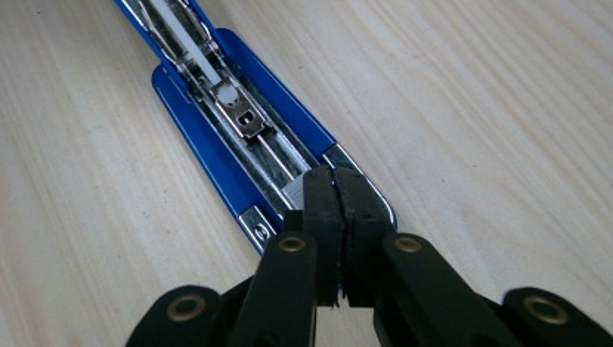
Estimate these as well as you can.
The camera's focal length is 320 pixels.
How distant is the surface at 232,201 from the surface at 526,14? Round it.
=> My estimate is 18 centimeters.
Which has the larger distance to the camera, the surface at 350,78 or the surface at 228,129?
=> The surface at 350,78 is more distant.
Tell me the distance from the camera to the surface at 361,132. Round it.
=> That's 16 centimeters.
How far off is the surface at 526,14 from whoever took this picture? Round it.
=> That's 17 centimeters.
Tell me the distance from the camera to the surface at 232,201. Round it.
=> 13 centimeters.
